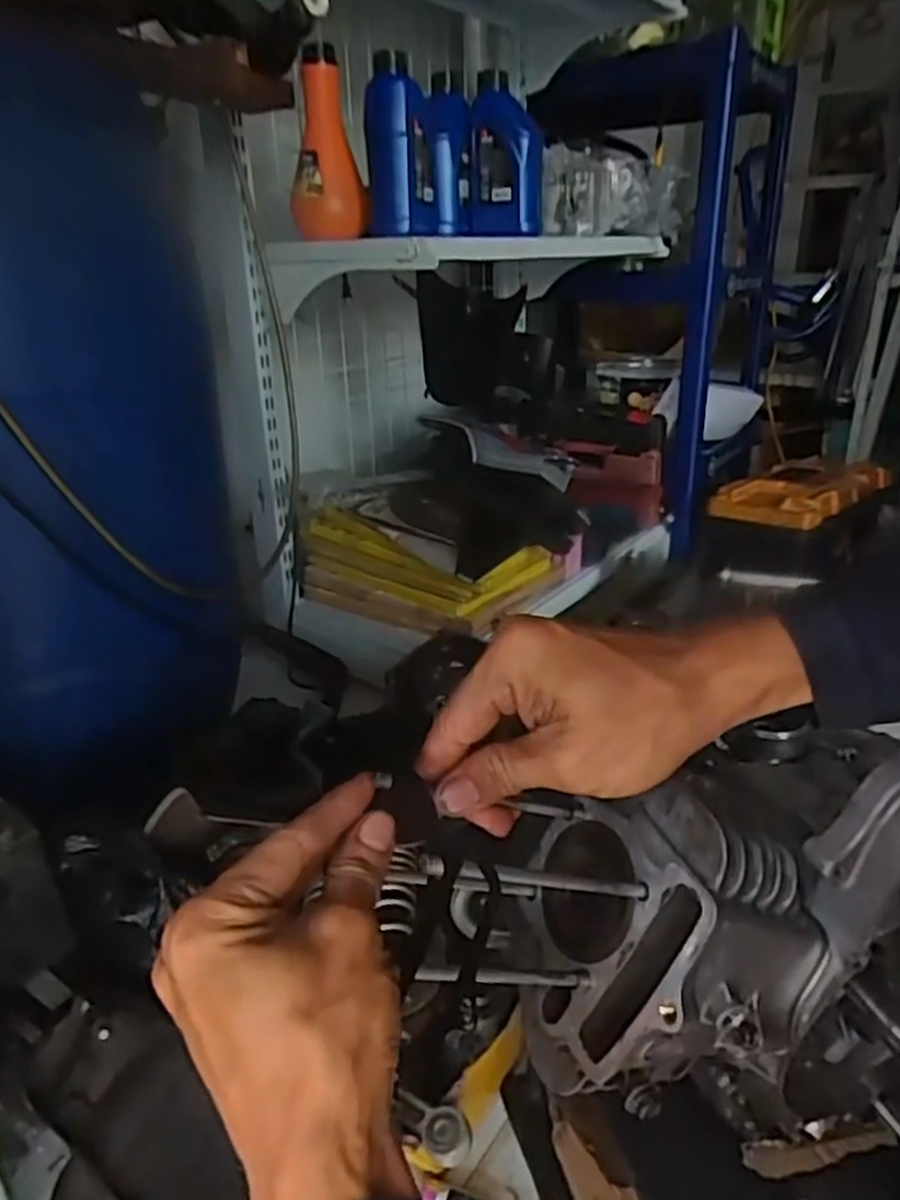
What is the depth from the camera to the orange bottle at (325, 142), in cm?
105.6
